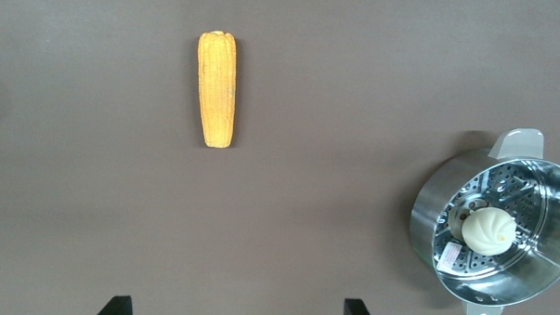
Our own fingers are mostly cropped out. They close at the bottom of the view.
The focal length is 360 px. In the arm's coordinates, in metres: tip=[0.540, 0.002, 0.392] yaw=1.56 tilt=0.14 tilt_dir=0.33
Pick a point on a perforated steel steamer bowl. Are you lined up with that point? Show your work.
Perforated steel steamer bowl: at (430, 221)
Spot straight below the gripper: (242, 150)
Offset right in the picture ≈ 0.275 m
Offset up in the picture ≈ -0.100 m
Picture right, in the arm's axes = (cos(yaw), sin(yaw)) = (cos(1.56), sin(1.56)) = (0.011, 1.000)
Picture up, in the arm's axes = (-sin(yaw), cos(yaw)) = (-1.000, 0.011)
Move = offset right × picture right + offset up × picture up = 0.275 × (0.011, 1.000) + (-0.100) × (-1.000, 0.011) = (0.103, 0.274) m
New position = tip + move = (0.540, 0.002) + (0.103, 0.274) = (0.643, 0.276) m
Distance to move = √(0.103² + 0.274²) = 0.293 m
Lined up (within 0.02 m)? 0.293 ≥ 0.02, so no
